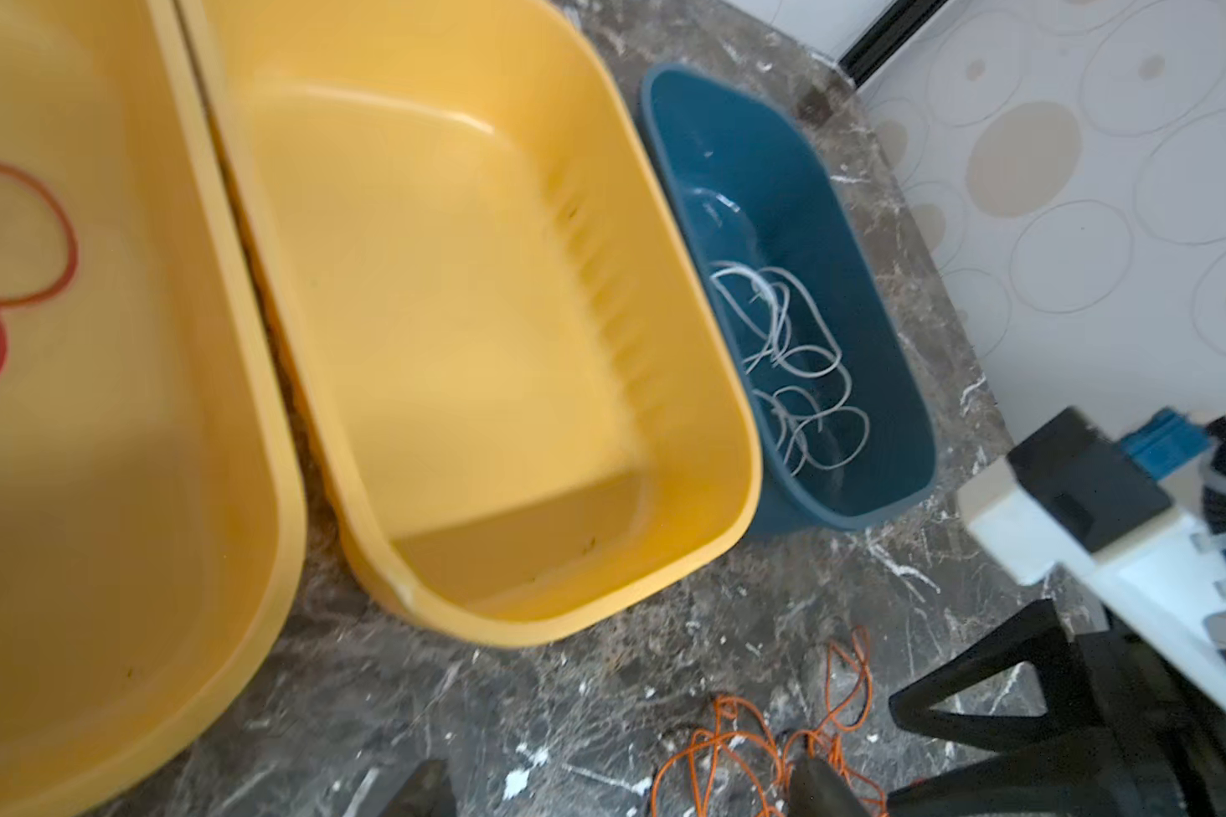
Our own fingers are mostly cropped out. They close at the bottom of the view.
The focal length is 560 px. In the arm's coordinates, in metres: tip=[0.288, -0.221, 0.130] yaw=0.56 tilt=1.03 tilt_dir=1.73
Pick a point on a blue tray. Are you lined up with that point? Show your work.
Blue tray: at (895, 455)
Spot straight below the gripper: (413, 780)
Error right in the image ≈ 0.251 m
Error up in the image ≈ 0.160 m
Image right, in the arm's axes = (cos(yaw), sin(yaw)) = (cos(0.56), sin(0.56)) = (0.847, 0.531)
Image up, in the arm's axes = (-sin(yaw), cos(yaw)) = (-0.531, 0.847)
Move = error right × image right + error up × image up = 0.251 × (0.847, 0.531) + 0.160 × (-0.531, 0.847) = (0.128, 0.269) m
New position = tip + move = (0.288, -0.221) + (0.128, 0.269) = (0.416, 0.048) m
Distance to move = √(0.128² + 0.269²) = 0.298 m
Lined up (within 0.02 m)? 0.298 ≥ 0.02, so no
